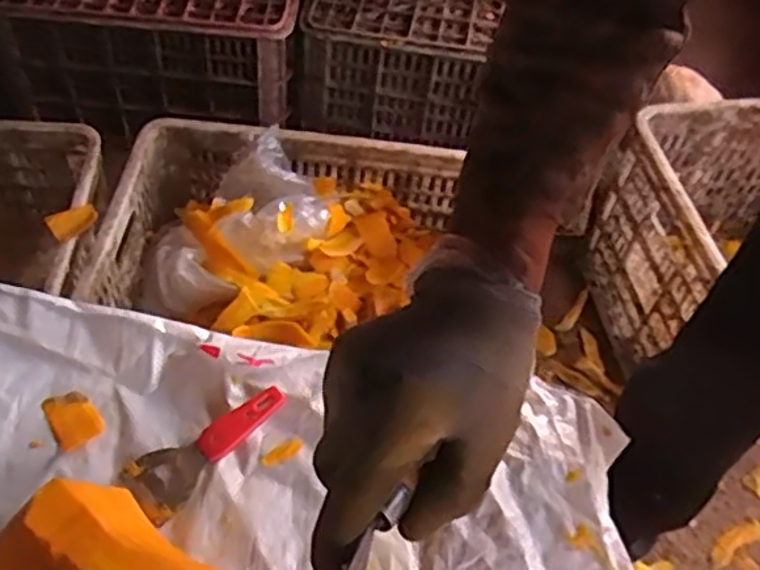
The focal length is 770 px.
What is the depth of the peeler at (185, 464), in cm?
64.0
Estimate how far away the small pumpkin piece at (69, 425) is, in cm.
65.6
